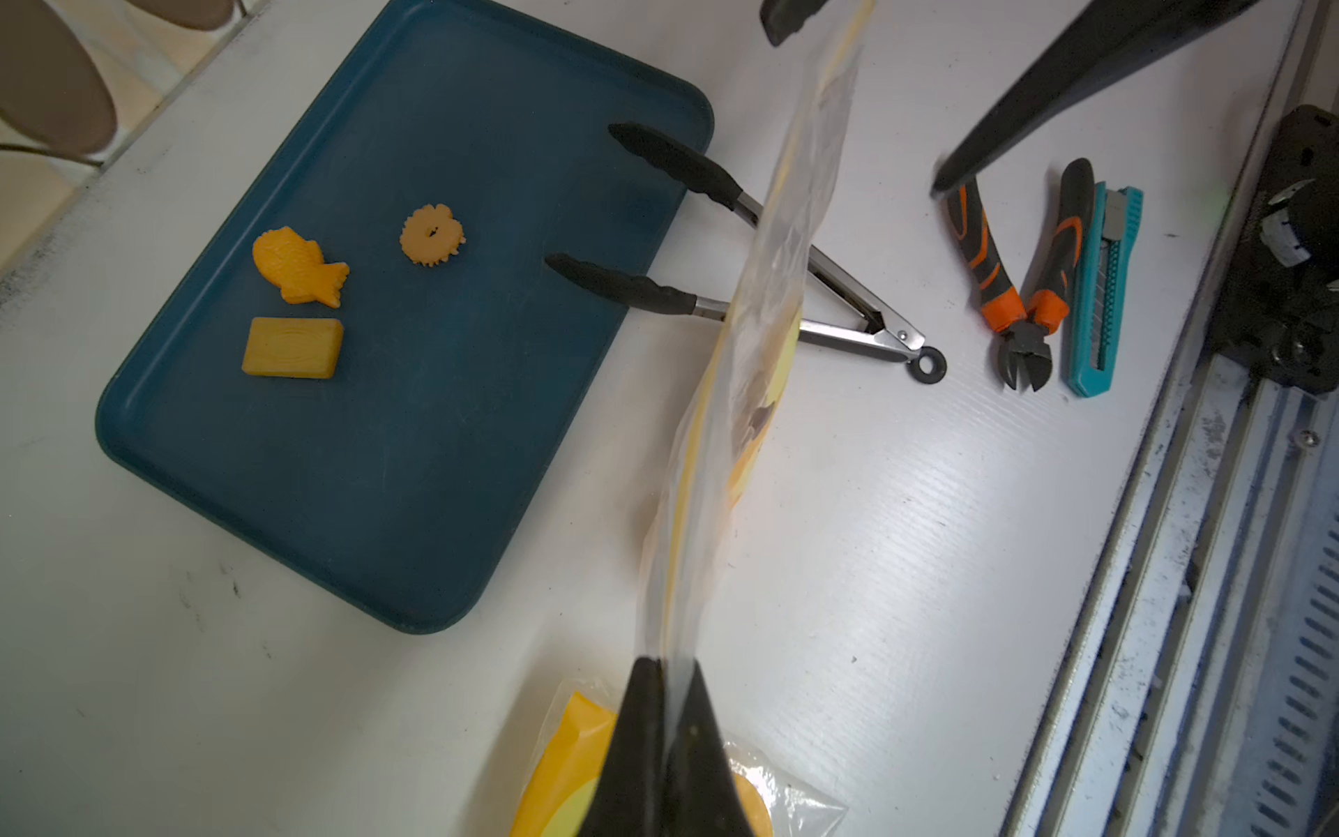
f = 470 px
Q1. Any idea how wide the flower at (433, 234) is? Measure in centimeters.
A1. 3.9

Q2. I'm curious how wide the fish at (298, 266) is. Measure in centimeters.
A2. 3.8

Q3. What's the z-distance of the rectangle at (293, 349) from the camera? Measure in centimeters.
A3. 29.1

